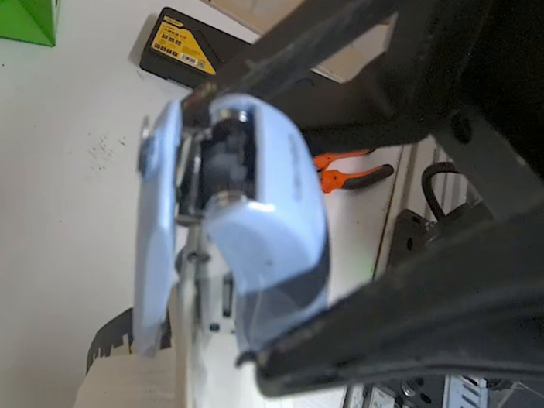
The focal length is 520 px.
depth from camera for the surface at (61, 265)
Reply in plain English.

The camera depth at the surface at (61, 265) is 42.4 cm.

Of the surface at (39, 191) and the surface at (20, 349), which is a longer way from the camera? Reply in plain English.

Between the surface at (20, 349) and the surface at (39, 191), the one that lies farther from the camera is the surface at (39, 191).

Does the camera see the surface at (275, 176) from a shorter distance than the surface at (45, 252)? Yes or no?

yes

